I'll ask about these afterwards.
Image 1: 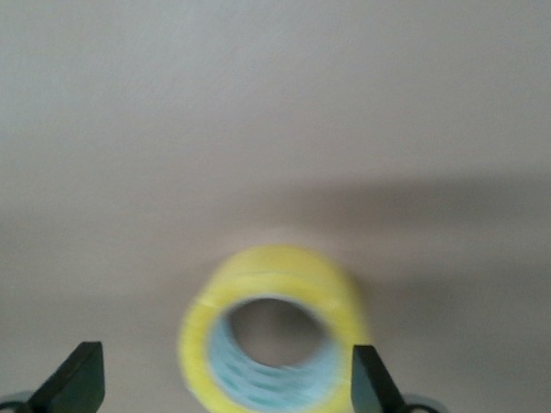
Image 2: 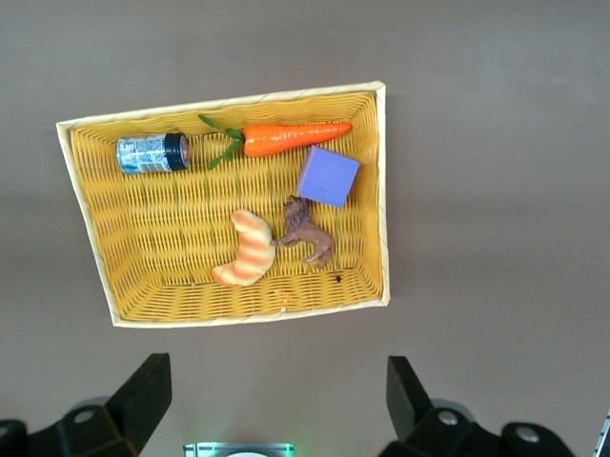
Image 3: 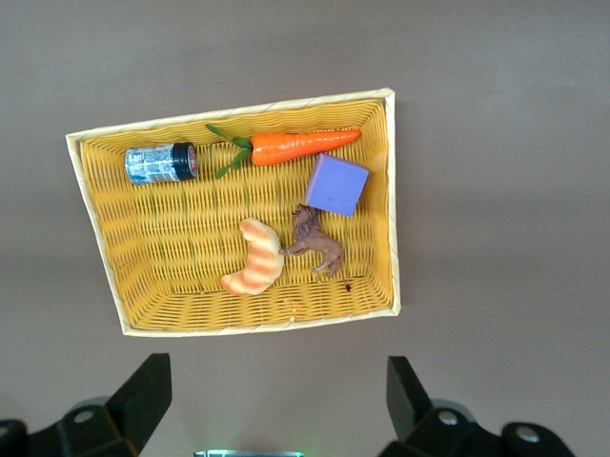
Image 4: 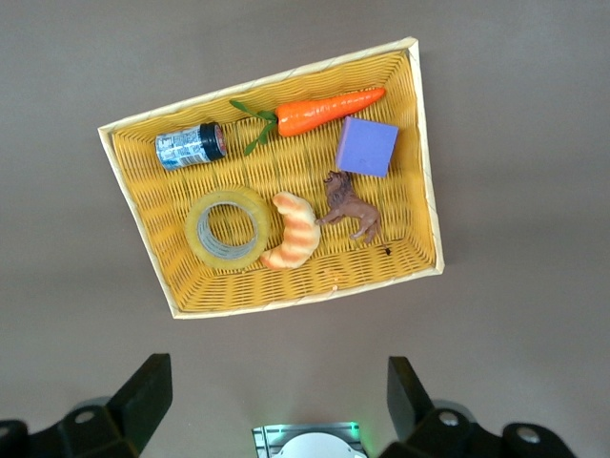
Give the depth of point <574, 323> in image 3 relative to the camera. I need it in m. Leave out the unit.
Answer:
0.561
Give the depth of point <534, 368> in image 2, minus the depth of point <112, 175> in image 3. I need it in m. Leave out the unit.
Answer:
0.123
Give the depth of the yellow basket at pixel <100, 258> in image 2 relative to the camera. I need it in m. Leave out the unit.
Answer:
0.481
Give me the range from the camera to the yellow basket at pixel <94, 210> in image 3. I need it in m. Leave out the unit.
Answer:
0.461
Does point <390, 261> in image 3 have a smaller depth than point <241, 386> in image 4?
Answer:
Yes
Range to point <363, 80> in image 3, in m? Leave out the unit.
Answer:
0.474
